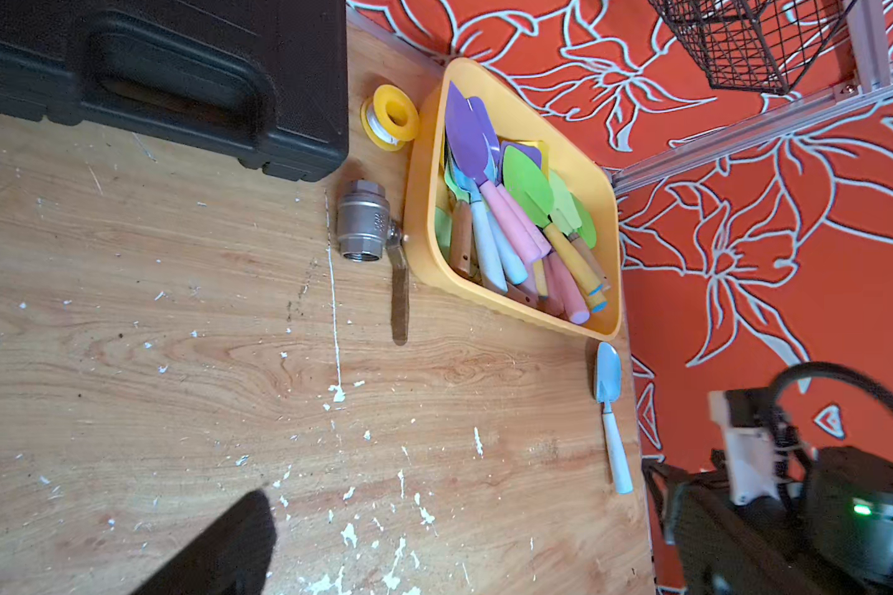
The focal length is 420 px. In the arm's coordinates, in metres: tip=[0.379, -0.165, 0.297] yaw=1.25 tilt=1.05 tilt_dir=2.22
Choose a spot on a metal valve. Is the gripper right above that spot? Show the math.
Metal valve: at (363, 221)
Where the gripper would land: (184, 455)
Error right in the image ≈ 0.092 m
Error up in the image ≈ 0.176 m
Image right, in the arm's axes = (cos(yaw), sin(yaw)) = (cos(1.25), sin(1.25)) = (0.315, 0.949)
Image up, in the arm's axes = (-sin(yaw), cos(yaw)) = (-0.949, 0.315)
Move = error right × image right + error up × image up = 0.092 × (0.315, 0.949) + 0.176 × (-0.949, 0.315) = (-0.138, 0.143) m
Goal = tip + move = (0.379, -0.165) + (-0.138, 0.143) = (0.241, -0.022) m
Length of the move = √((-0.138)² + 0.143²) = 0.199 m
Lined up (within 0.02 m)? 0.199 ≥ 0.02, so no
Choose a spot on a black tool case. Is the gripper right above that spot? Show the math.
Black tool case: at (113, 35)
Where the gripper would land: (184, 455)
Error right in the image ≈ -0.092 m
Error up in the image ≈ 0.226 m
Image right, in the arm's axes = (cos(yaw), sin(yaw)) = (cos(1.25), sin(1.25)) = (0.315, 0.949)
Image up, in the arm's axes = (-sin(yaw), cos(yaw)) = (-0.949, 0.315)
Move = error right × image right + error up × image up = -0.092 × (0.315, 0.949) + 0.226 × (-0.949, 0.315) = (-0.243, -0.016) m
Goal = tip + move = (0.379, -0.165) + (-0.243, -0.016) = (0.136, -0.181) m
Length of the move = √((-0.243)² + (-0.016)²) = 0.244 m
Lined up (within 0.02 m)? 0.244 ≥ 0.02, so no
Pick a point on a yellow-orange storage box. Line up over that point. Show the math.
Yellow-orange storage box: at (422, 203)
Where the gripper would land: (184, 455)
Error right in the image ≈ 0.143 m
Error up in the image ≈ 0.204 m
Image right, in the arm's axes = (cos(yaw), sin(yaw)) = (cos(1.25), sin(1.25)) = (0.315, 0.949)
Image up, in the arm's axes = (-sin(yaw), cos(yaw)) = (-0.949, 0.315)
Move = error right × image right + error up × image up = 0.143 × (0.315, 0.949) + 0.204 × (-0.949, 0.315) = (-0.149, 0.200) m
Goal = tip + move = (0.379, -0.165) + (-0.149, 0.200) = (0.230, 0.035) m
Length of the move = √((-0.149)² + 0.200²) = 0.249 m
Lined up already (within 0.02 m)? 0.249 ≥ 0.02, so no
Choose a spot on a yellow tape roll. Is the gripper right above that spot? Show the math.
Yellow tape roll: at (390, 114)
Where the gripper would land: (184, 455)
Error right in the image ≈ 0.128 m
Error up in the image ≈ 0.318 m
Image right, in the arm's axes = (cos(yaw), sin(yaw)) = (cos(1.25), sin(1.25)) = (0.315, 0.949)
Image up, in the arm's axes = (-sin(yaw), cos(yaw)) = (-0.949, 0.315)
Move = error right × image right + error up × image up = 0.128 × (0.315, 0.949) + 0.318 × (-0.949, 0.315) = (-0.261, 0.222) m
Goal = tip + move = (0.379, -0.165) + (-0.261, 0.222) = (0.118, 0.057) m
Length of the move = √((-0.261)² + 0.222²) = 0.343 m
Lined up (within 0.02 m)? 0.343 ≥ 0.02, so no
